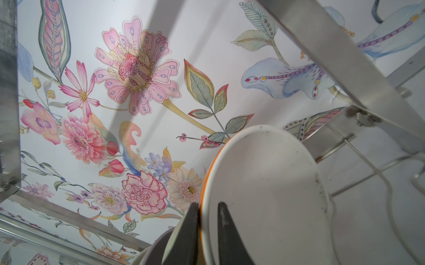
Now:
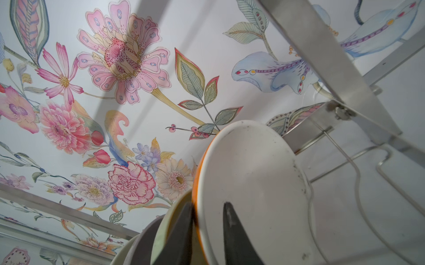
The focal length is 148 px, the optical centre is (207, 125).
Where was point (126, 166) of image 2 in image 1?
[139, 175]
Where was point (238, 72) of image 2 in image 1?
[247, 79]
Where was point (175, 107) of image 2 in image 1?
[185, 116]
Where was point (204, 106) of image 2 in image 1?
[214, 114]
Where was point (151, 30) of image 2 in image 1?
[161, 44]
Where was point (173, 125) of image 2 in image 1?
[184, 134]
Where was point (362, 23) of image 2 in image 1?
[381, 21]
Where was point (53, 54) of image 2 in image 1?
[74, 72]
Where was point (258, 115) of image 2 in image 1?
[271, 123]
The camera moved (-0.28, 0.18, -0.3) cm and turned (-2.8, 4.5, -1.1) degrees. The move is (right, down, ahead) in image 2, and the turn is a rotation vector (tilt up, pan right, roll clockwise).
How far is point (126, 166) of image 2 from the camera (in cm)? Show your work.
In image 1: (139, 175)
Lens distortion: small
Corrected for the turn = (139, 175) rotated by (2.8, -4.5, 1.1) degrees = (125, 167)
Shift in x = 125 - 126 = -1 px, too small to triangulate
Depth ≈ 36.7 cm
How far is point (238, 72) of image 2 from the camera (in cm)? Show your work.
In image 1: (247, 79)
Lens distortion: small
Corrected for the turn = (247, 79) rotated by (2.8, -4.5, 1.1) degrees = (236, 73)
Shift in x = 236 - 238 = -2 px, too small to triangulate
Depth ≈ 24.7 cm
